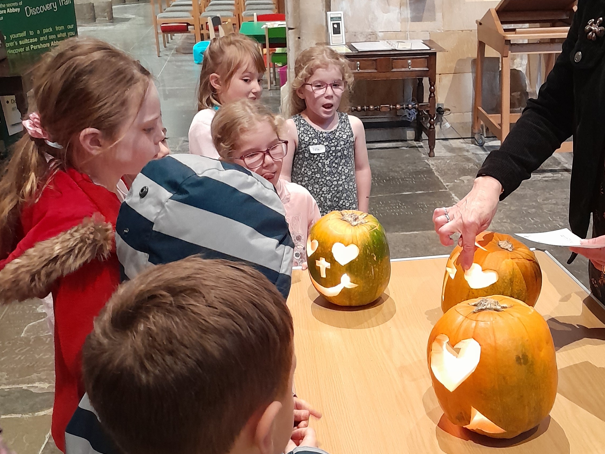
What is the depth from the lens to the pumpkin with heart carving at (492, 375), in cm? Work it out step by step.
Edge pixels: (492, 295), (492, 437)
True size across the view ≈ 26.5 cm
Size in pixels = 437 - 295 = 142 px
Focal length ≈ 760 px
Distance from the camera = focal length * true size / size in pixels = 760 * 26.5 / 142 = 141.8 cm
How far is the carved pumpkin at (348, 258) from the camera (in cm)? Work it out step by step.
Edge pixels: (348, 210), (348, 306)
True size across the view ≈ 24.4 cm
Size in pixels = 306 - 210 = 96 px
Distance from the camera = focal length * true size / size in pixels = 760 * 24.4 / 96 = 193.2 cm
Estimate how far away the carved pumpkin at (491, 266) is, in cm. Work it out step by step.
Edge pixels: (444, 277), (542, 277)
True size across the view ≈ 23.2 cm
Size in pixels = 542 - 444 = 98 px
Distance from the camera = focal length * true size / size in pixels = 760 * 23.2 / 98 = 179.9 cm
